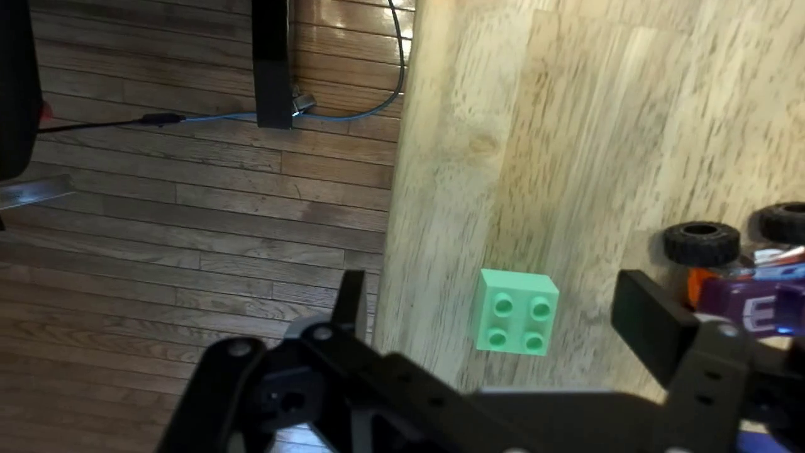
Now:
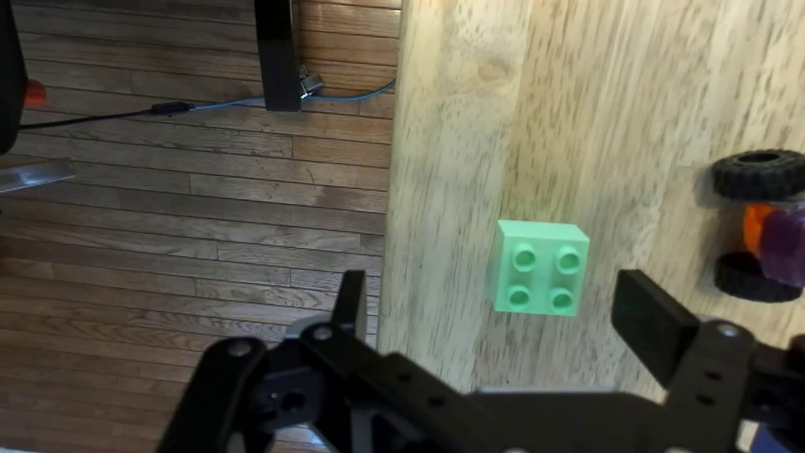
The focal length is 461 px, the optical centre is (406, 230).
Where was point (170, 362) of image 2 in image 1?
[145, 371]
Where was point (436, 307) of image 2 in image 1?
[424, 342]
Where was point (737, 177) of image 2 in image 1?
[681, 246]
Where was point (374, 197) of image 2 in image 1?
[359, 214]
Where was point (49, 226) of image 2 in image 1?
[28, 229]
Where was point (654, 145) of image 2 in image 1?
[615, 212]
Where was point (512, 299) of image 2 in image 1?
[491, 340]
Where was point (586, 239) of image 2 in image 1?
[556, 291]
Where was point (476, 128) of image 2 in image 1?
[465, 190]
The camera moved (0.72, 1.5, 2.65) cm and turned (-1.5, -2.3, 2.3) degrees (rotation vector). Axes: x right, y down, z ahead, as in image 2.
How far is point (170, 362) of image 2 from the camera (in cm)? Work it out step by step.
Match in image 1: (145, 371)
Lens distortion: small
Without the rotation = (145, 371) rotated by (1.5, 2.3, -2.3) degrees = (176, 365)
Parallax in x = 176 − 170 = 6 px, too small to triangulate
Depth by eye ≈ 139.8 cm
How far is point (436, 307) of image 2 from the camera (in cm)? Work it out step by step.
Match in image 1: (424, 342)
Lens distortion: small
Without the rotation = (424, 342) rotated by (1.5, 2.3, -2.3) degrees = (447, 328)
Parallax in y = 328 − 307 = 21 px
Pixels from centre = 328 − 230 = 98 px
Depth = (focal length × move down − pixels from centre × move ahead) ÷ parallax = (461 × 1.5 − 98 × 2.65) ÷ 21 = (691.5 − 259.7) ÷ 21 = 431.8 ÷ 21 = 20.6 cm
